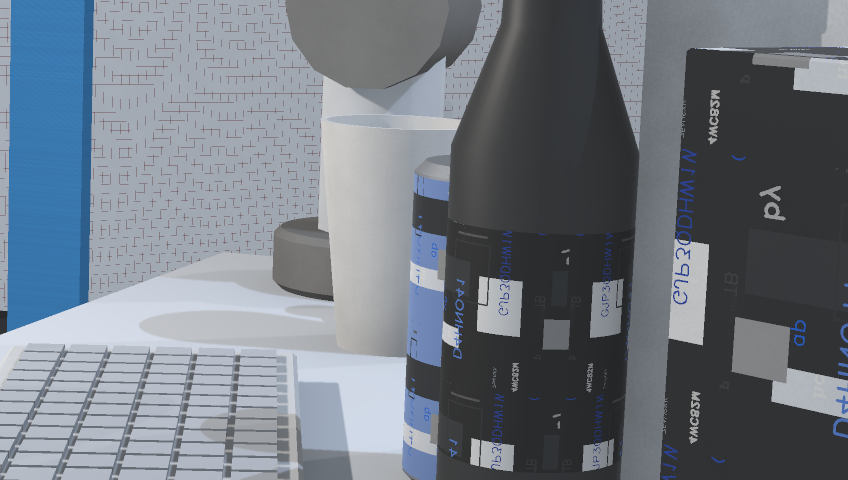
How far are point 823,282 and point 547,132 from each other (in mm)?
159

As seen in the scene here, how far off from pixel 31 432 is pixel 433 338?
0.500 ft

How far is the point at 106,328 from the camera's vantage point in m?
1.00

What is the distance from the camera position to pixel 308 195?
14.670 feet

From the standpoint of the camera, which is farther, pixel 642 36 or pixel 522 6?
pixel 642 36

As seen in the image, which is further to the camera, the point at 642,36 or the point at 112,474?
the point at 642,36

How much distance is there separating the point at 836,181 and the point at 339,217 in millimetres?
532

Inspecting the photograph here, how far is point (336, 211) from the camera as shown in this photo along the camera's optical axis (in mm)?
960

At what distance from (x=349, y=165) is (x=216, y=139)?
3415 millimetres

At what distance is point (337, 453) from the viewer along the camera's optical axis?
77.4 centimetres

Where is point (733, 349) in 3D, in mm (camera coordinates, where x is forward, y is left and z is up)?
(468, -74, -26)

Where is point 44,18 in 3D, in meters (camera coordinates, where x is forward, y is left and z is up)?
(2.699, 0.526, 0.307)

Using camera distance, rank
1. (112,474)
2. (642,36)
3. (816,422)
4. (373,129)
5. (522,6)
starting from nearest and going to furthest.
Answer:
(816,422)
(522,6)
(112,474)
(373,129)
(642,36)

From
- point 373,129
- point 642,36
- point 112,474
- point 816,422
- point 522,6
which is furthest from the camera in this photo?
point 642,36

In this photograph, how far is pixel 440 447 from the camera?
626 millimetres

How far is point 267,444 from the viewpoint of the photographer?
719mm

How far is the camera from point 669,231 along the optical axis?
2.054ft

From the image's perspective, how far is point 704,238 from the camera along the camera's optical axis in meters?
0.47

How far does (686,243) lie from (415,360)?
0.26 m

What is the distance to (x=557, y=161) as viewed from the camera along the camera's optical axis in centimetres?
59.0

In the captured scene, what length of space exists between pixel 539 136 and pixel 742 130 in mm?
137

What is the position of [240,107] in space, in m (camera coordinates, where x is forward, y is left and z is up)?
(4.349, 0.410, 0.296)

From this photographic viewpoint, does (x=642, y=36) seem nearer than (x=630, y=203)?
No
